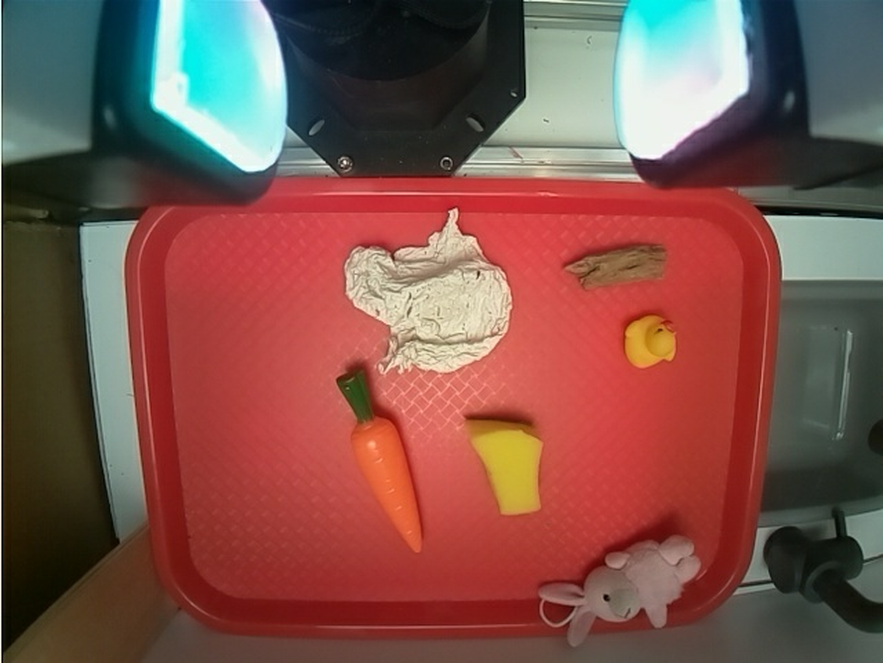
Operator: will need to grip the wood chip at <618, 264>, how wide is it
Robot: about 2.2 centimeters
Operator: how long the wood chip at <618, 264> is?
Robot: about 6.2 centimeters
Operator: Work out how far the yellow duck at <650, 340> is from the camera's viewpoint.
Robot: about 29.3 centimeters
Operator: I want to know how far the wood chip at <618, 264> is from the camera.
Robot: about 29.2 centimeters
